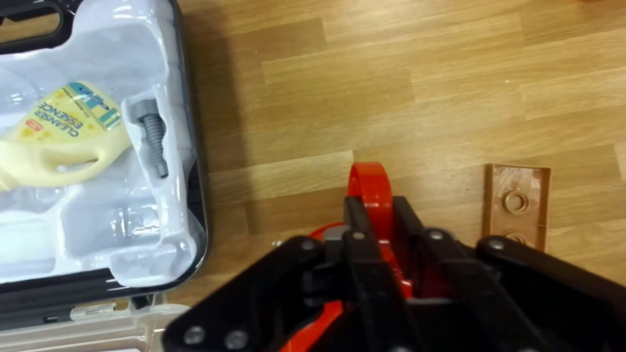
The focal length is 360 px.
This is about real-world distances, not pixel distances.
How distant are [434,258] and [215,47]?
25.4 centimetres

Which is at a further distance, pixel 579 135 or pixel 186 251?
pixel 579 135

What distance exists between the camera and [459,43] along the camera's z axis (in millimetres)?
278

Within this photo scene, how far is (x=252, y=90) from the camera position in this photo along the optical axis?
11.45 inches

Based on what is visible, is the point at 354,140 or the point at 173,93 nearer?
the point at 173,93

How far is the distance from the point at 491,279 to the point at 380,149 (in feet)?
0.628

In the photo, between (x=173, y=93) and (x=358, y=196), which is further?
(x=173, y=93)

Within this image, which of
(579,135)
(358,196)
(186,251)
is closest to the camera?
(358,196)

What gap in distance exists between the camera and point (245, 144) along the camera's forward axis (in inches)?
11.43

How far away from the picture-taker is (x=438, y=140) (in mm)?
278

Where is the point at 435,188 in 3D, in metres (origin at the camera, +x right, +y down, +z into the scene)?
(0.094, 0.009, 0.277)

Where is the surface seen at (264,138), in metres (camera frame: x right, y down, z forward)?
(-0.040, -0.032, 0.289)

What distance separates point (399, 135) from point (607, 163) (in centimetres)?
15.2

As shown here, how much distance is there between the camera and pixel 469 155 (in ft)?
0.904

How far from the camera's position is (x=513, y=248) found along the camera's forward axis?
0.118 metres

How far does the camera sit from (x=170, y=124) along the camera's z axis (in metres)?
0.242

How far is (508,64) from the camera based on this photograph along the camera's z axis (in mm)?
274

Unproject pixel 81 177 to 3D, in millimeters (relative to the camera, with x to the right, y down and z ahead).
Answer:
(-158, 0, 244)

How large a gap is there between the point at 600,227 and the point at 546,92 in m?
0.108

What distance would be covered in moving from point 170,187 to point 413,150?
7.06 inches

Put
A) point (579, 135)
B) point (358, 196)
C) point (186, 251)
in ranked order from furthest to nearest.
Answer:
1. point (579, 135)
2. point (186, 251)
3. point (358, 196)

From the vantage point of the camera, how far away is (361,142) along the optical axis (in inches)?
11.14

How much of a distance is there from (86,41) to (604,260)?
409 mm
